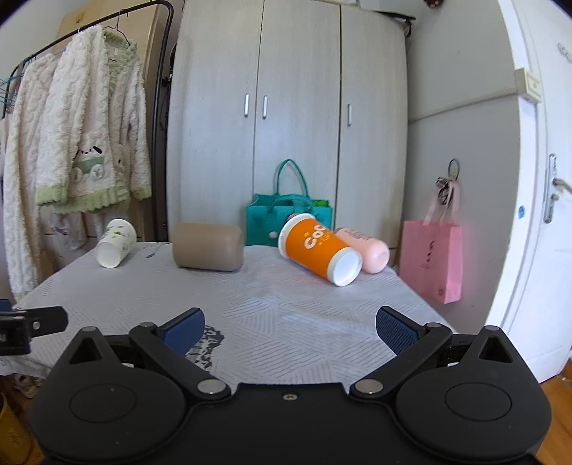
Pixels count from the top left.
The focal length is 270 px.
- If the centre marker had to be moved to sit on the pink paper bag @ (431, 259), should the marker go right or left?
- right
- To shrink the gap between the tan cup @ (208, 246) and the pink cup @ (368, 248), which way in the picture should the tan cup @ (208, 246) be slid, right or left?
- right
